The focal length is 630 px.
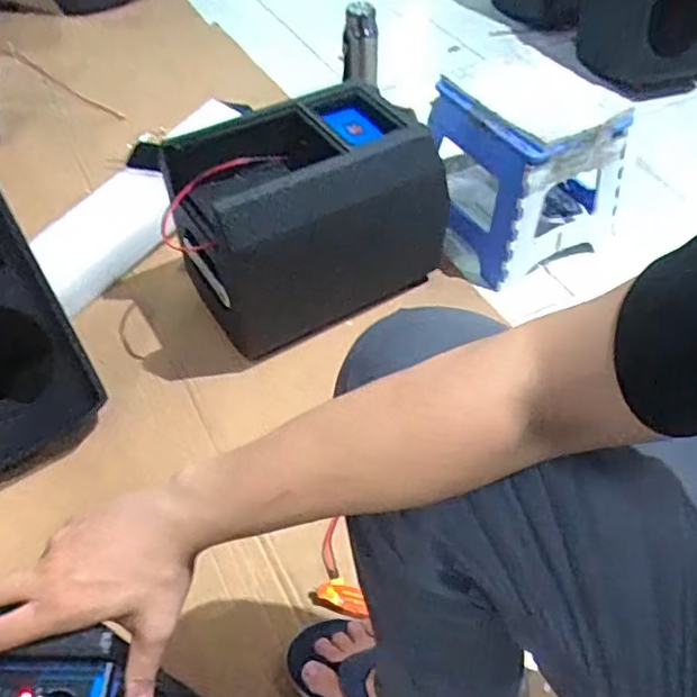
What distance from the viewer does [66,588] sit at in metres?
0.39

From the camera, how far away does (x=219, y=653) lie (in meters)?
0.75

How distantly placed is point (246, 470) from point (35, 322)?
0.57 m

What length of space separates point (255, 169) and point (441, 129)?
36.1 cm

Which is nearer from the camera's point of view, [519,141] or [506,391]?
[506,391]

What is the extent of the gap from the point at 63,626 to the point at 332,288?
708 mm

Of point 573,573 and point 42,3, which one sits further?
point 42,3

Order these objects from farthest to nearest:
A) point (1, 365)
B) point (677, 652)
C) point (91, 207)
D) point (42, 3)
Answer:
point (42, 3)
point (91, 207)
point (1, 365)
point (677, 652)

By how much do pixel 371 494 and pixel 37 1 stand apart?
1983mm

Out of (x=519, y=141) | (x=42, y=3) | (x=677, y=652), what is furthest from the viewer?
(x=42, y=3)

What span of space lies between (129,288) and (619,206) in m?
0.92

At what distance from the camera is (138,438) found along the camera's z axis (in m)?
0.95

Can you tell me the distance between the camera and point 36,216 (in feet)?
4.41

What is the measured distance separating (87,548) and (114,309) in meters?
0.78

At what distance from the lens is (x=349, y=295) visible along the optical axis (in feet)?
3.44

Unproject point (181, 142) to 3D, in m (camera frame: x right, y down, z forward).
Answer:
(-0.240, -0.296, 0.910)

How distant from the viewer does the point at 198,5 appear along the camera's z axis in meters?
2.15

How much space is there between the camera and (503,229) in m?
1.08

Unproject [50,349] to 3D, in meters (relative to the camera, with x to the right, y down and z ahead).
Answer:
(-0.403, 0.001, 0.856)

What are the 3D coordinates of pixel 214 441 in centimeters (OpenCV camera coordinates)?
(-20.2, 14.0, 95.5)

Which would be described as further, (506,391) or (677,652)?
(677,652)

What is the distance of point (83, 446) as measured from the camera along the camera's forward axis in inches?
36.44

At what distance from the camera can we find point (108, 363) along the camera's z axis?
1.03 meters
